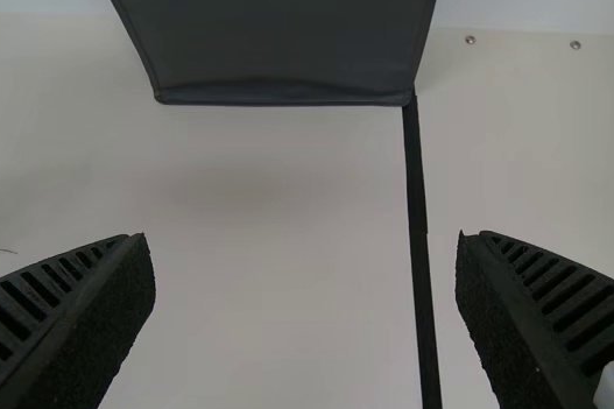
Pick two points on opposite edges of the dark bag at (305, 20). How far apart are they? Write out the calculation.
Actual size ≈ 28.9 cm
Edges: (122, 20), (429, 20)
Size in the image = 429 - 122 = 307 px
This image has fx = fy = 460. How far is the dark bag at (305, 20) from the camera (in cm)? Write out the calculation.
Distance from the camera = focal length × actual size / size in the image = 460 × 28.9 / 307 = 43.3 cm
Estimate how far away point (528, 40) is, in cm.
59.7
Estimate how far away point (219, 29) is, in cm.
42.6
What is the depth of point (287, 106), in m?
0.53
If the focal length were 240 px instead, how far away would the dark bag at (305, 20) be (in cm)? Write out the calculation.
Distance from the camera = focal length × actual size / size in the image = 240 × 28.9 / 307 = 22.6 cm
